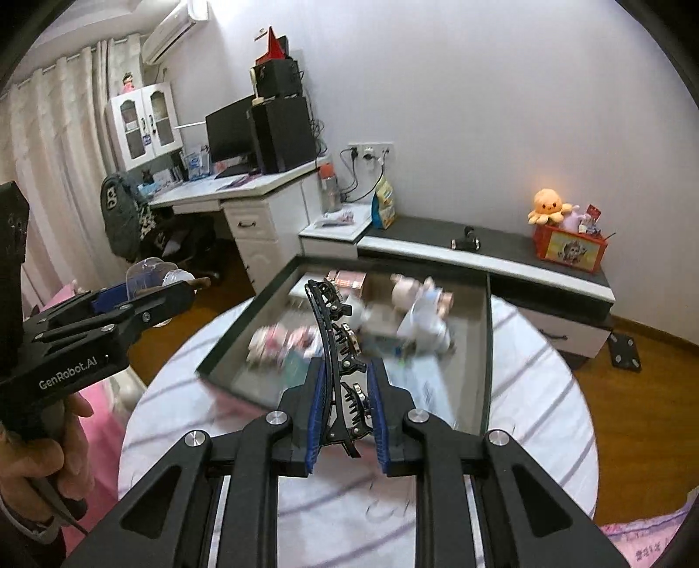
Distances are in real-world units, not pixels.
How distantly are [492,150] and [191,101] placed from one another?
7.100 ft

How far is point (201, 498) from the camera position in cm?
4.6

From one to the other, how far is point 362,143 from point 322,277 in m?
1.121

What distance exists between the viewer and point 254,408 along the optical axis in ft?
0.735

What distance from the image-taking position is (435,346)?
26.5 cm

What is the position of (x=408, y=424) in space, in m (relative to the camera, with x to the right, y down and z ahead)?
(0.019, 0.037, 0.073)

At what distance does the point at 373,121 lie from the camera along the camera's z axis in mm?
1112

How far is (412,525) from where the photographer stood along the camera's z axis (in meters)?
0.159

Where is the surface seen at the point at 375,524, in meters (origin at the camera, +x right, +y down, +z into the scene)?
(0.026, 0.187, 0.165)

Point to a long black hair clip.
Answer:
(337, 345)

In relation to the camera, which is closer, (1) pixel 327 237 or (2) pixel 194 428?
(2) pixel 194 428

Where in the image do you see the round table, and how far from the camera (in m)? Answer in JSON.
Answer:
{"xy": [542, 420], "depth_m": 0.201}

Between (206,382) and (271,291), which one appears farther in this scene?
(271,291)

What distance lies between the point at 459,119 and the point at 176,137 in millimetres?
2228

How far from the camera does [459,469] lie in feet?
0.172

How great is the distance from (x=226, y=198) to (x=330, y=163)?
0.592 metres

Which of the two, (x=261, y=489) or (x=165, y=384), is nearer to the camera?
(x=261, y=489)

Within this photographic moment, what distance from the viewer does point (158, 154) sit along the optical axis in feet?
5.329

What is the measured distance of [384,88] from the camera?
96.9 cm
